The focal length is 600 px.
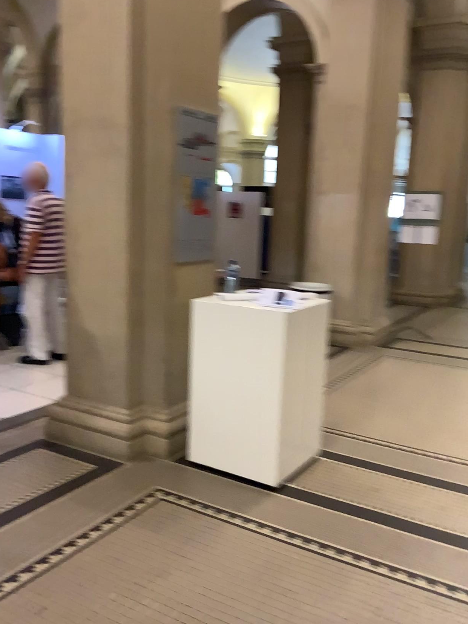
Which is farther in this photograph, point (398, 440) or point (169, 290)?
point (398, 440)

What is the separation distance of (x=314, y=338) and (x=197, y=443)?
3.02 ft

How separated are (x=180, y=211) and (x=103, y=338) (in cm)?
91

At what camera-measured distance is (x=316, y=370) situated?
11.4 ft

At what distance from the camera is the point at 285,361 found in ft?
10.4

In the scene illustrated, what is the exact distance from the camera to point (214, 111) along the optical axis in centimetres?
377

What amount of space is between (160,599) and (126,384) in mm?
1548

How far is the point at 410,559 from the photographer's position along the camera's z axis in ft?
8.75

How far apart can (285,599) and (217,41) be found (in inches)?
124

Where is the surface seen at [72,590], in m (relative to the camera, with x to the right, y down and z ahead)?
(-0.63, 1.10, 2.36)

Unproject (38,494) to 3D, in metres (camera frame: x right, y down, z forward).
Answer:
(-1.02, 0.96, 3.16)

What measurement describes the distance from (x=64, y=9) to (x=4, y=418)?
2.57 metres

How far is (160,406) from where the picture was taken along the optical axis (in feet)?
12.2

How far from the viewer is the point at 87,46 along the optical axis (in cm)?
350

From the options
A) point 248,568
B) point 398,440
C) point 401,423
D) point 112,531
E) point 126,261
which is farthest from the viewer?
point 401,423

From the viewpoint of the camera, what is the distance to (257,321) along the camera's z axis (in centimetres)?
320

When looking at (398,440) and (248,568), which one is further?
(398,440)

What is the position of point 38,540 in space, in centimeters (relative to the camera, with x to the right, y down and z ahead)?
(-88, 103, 272)

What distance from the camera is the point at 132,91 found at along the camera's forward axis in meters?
3.43

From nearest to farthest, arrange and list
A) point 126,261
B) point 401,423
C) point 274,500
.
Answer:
point 274,500, point 126,261, point 401,423

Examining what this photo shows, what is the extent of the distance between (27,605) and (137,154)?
93.3 inches

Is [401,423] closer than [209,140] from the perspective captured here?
No

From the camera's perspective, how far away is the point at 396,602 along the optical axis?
2.37 metres
